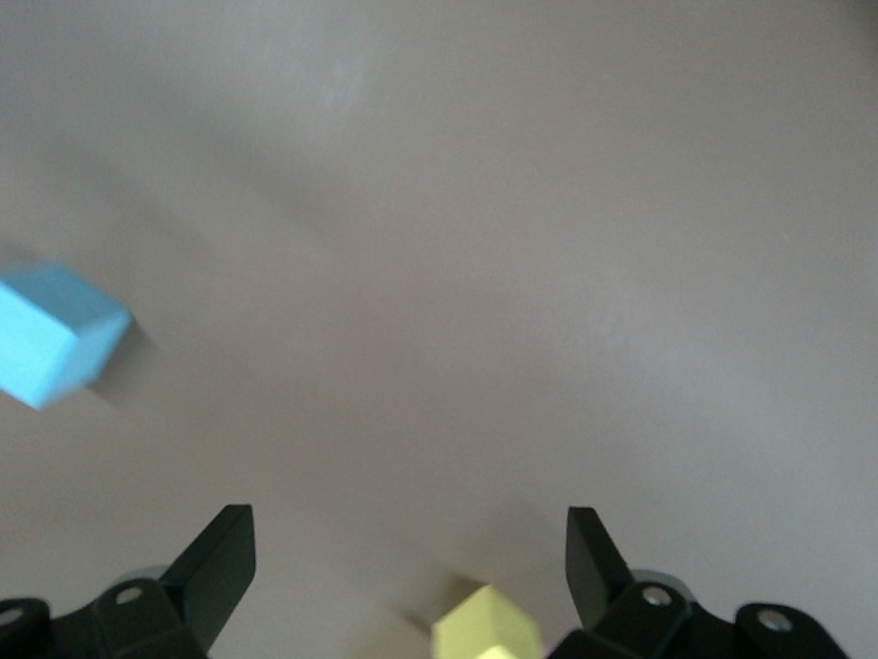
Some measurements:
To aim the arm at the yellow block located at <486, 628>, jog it 0.04 m to the right and 0.18 m down.
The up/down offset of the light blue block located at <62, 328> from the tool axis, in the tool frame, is 0.05 m up.
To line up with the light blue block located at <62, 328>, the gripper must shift left.
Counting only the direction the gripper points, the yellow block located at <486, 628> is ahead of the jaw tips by 0.22 m.
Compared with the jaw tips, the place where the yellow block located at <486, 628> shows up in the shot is lower.
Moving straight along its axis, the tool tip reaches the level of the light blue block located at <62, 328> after 0.16 m.
